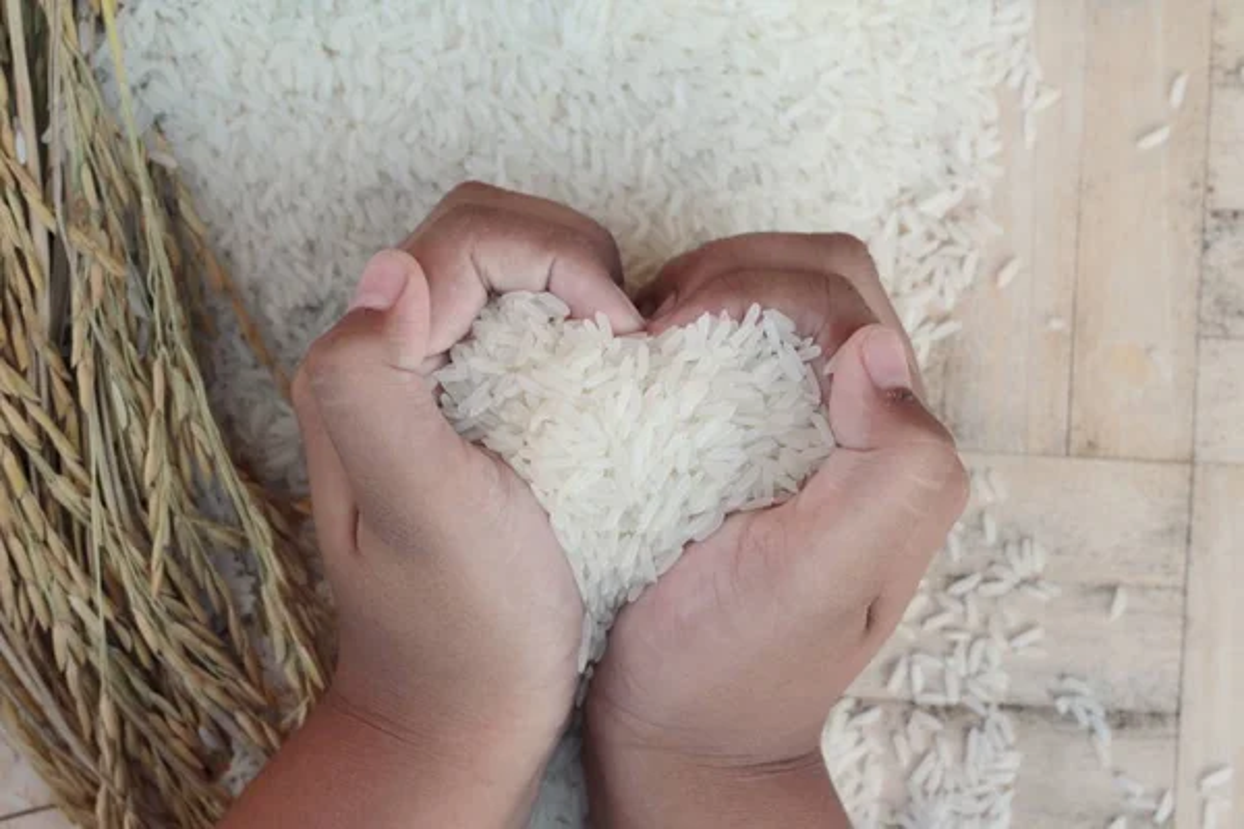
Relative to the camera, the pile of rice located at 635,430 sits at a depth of 41.6 cm.
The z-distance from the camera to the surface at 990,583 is 50.5 cm.
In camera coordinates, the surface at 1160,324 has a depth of 50.6 cm.
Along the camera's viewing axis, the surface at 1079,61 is 50.4 cm out.
